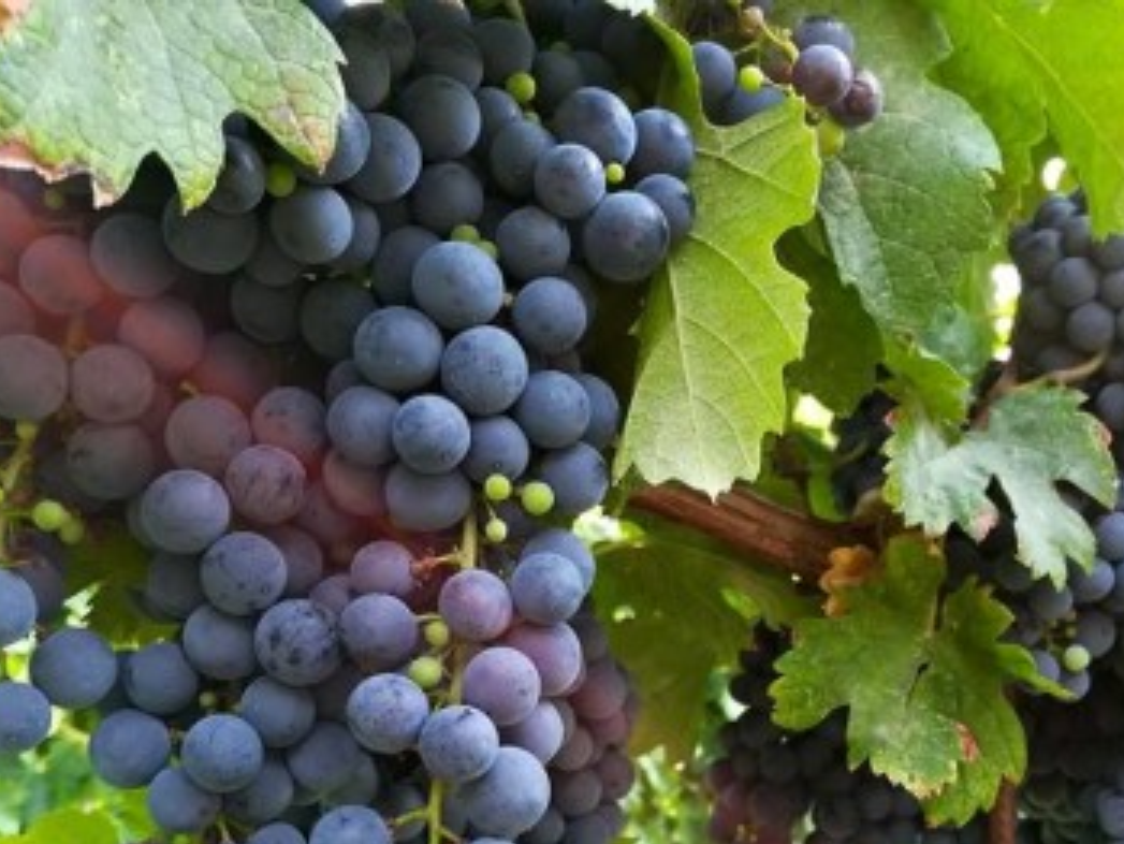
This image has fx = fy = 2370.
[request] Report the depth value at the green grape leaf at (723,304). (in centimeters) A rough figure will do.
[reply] About 43cm from the camera.
